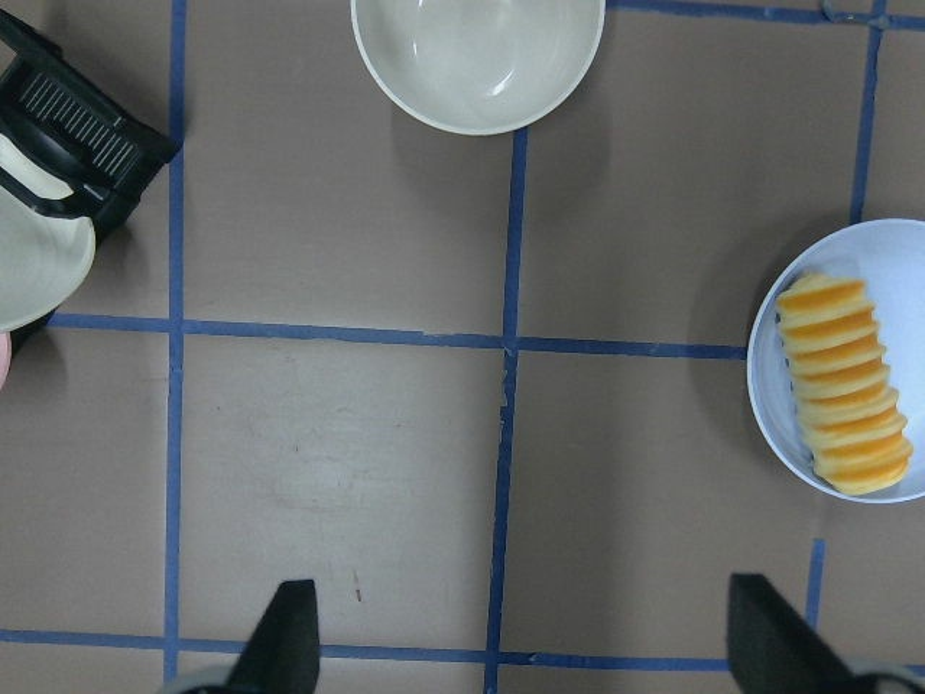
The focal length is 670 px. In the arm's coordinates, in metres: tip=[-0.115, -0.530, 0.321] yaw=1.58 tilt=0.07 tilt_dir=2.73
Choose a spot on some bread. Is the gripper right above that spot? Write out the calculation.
Bread: at (846, 382)
Where the gripper would land: (475, 404)
Error right in the image ≈ 0.247 m
Error up in the image ≈ 0.016 m
Image right, in the arm's axes = (cos(yaw), sin(yaw)) = (cos(1.58), sin(1.58)) = (-0.009, 1.000)
Image up, in the arm's axes = (-sin(yaw), cos(yaw)) = (-1.000, -0.009)
Move = error right × image right + error up × image up = 0.247 × (-0.009, 1.000) + 0.016 × (-1.000, -0.009) = (-0.018, 0.247) m
New position = tip + move = (-0.115, -0.530) + (-0.018, 0.247) = (-0.133, -0.283) m
Length of the move = √((-0.018)² + 0.247²) = 0.248 m
Lined up (within 0.02 m)? 0.248 ≥ 0.02, so no
